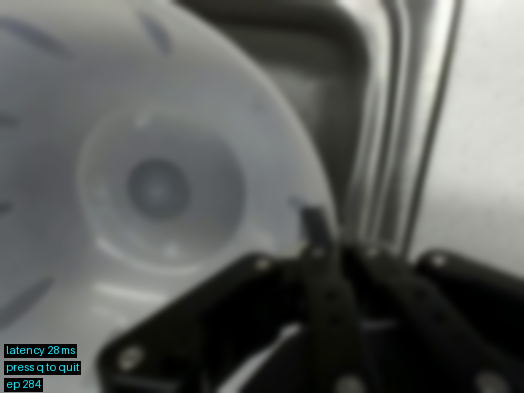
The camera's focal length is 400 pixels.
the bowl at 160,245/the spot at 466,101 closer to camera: The bowl at 160,245
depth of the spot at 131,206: 24.0 cm
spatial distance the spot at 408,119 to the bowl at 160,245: 19.6 cm
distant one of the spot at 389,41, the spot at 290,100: The spot at 290,100
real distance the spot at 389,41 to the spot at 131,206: 20.9 cm
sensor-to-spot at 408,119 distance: 29.2 cm
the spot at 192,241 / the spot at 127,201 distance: 4.6 cm
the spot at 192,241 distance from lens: 24.6 cm
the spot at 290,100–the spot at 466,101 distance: 18.6 cm
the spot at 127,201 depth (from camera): 23.9 cm
